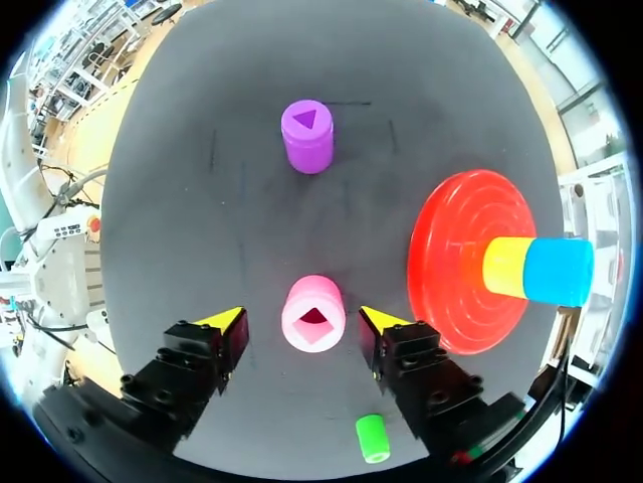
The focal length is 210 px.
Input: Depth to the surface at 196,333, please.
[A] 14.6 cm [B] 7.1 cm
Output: [B] 7.1 cm
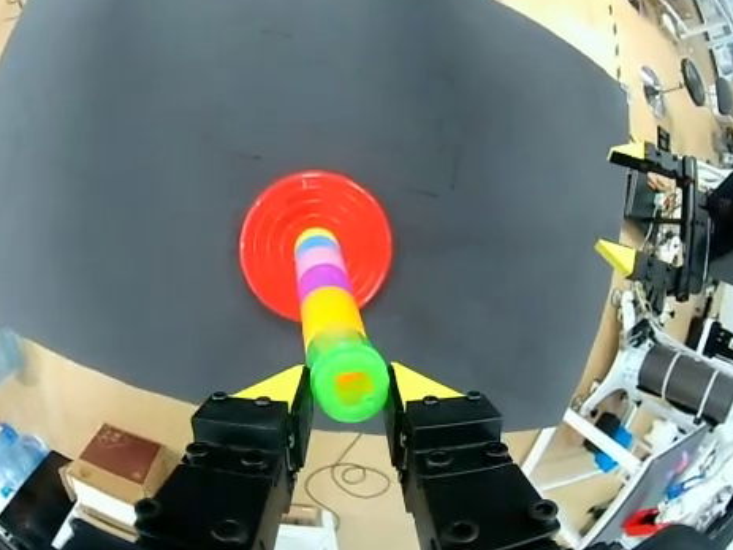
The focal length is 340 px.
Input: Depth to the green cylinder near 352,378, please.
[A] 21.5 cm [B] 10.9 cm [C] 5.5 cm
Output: [B] 10.9 cm
